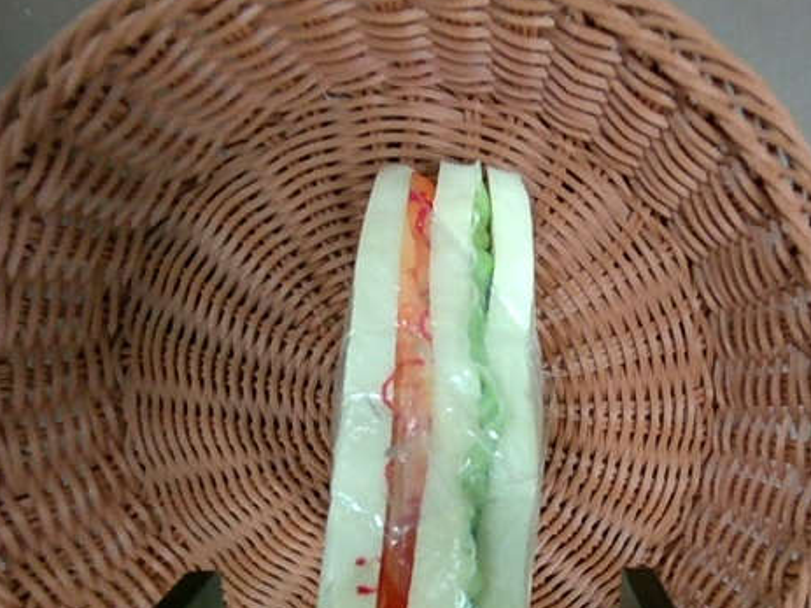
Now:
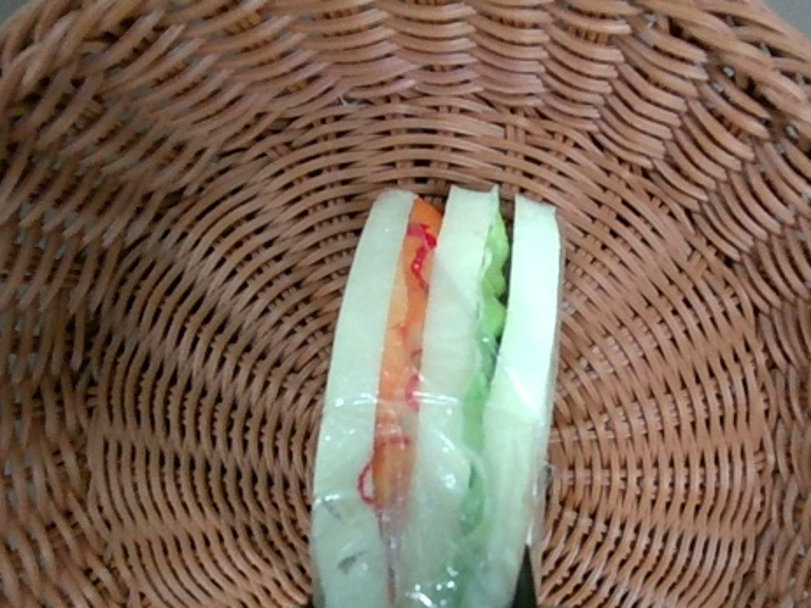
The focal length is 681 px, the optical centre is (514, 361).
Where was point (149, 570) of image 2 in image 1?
[178, 506]
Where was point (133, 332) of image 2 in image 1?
[158, 299]
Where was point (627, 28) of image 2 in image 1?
[552, 22]
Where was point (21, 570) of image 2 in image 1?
[73, 502]
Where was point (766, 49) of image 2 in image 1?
[666, 34]
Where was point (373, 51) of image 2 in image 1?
[348, 52]
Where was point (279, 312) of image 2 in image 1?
[278, 277]
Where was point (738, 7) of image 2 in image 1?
[638, 0]
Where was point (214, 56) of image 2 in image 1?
[216, 63]
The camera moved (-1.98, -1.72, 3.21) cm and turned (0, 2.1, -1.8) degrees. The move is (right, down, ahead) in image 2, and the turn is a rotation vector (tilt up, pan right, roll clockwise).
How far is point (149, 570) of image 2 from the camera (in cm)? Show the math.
Match in image 1: (178, 506)
Lens distortion: small
With the camera's turn undone = (178, 506) rotated by (0, -2.1, 1.8) degrees = (142, 498)
Parallax in y = 498 - 570 = -72 px
Pixels from centre = 498 - 361 = 137 px
Depth = (focal length · move down - pixels from centre · move ahead) / parallax = (681 · (-1.72) - 137 · 3.21) / (-72) = (-1171.32 - 439.77) / (-72) = -1611.09 / (-72) = 22.4 cm
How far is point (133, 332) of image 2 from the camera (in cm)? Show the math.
Match in image 1: (158, 299)
Lens distortion: small
With the camera's turn undone = (158, 299) rotated by (0, -2.1, 1.8) degrees = (128, 286)
Parallax in y = 286 - 332 = -46 px
Pixels from centre = 286 - 361 = -75 px
Depth = (focal length · move down - pixels from centre · move ahead) / parallax = (681 · (-1.72) - (-75) · 3.21) / (-46) = (-1171.32 - (-240.75)) / (-46) = -930.57 / (-46) = 20.2 cm
